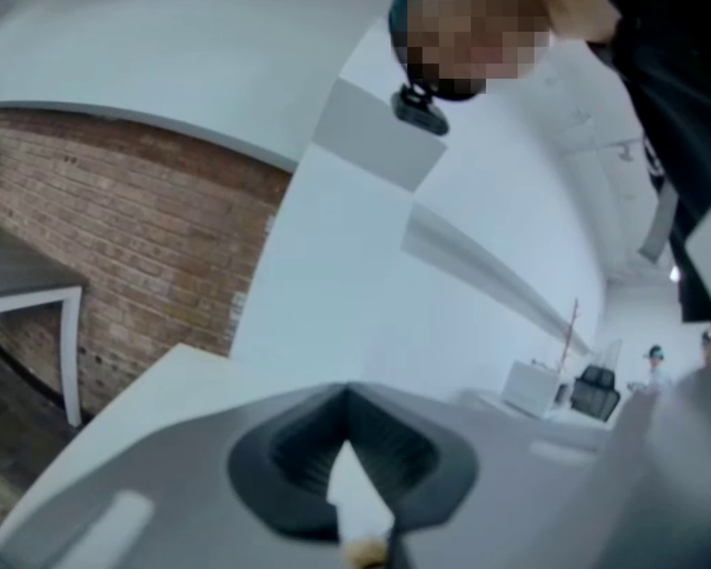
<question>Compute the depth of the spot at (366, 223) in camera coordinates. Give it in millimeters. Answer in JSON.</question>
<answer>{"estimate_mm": 644}</answer>
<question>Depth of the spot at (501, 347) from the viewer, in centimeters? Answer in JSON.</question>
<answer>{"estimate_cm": 129.0}</answer>
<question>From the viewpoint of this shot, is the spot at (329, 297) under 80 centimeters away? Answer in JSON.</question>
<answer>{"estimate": true}</answer>
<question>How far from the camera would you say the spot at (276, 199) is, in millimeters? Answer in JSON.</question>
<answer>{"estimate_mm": 710}</answer>
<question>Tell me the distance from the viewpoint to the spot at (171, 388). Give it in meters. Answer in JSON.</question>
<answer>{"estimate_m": 0.297}</answer>
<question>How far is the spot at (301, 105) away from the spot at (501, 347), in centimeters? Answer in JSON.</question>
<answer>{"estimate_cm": 176.9}</answer>
